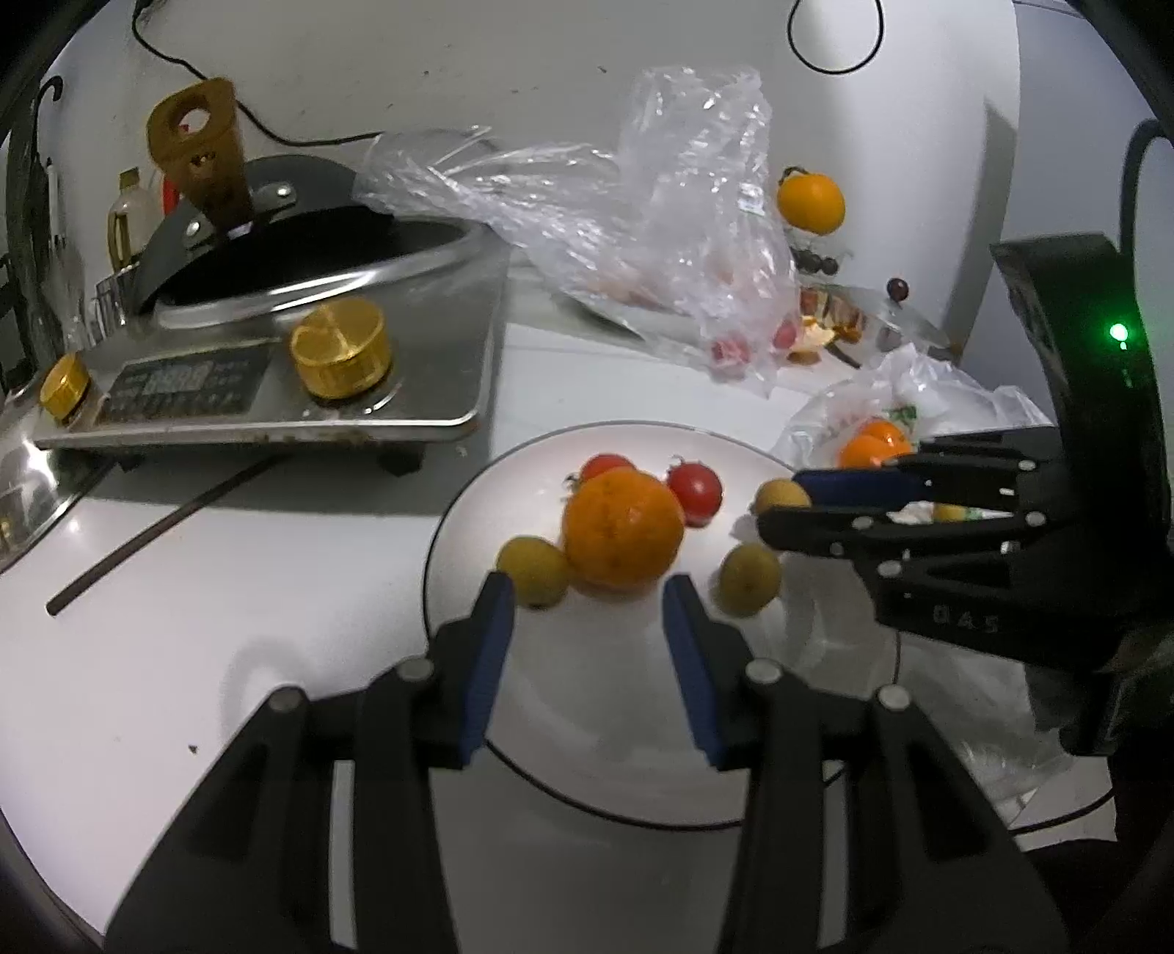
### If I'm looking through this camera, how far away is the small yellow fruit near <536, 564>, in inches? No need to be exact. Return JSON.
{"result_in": 6}

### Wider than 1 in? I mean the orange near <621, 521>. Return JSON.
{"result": true}

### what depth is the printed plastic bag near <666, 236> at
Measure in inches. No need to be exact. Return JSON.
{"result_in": 12}

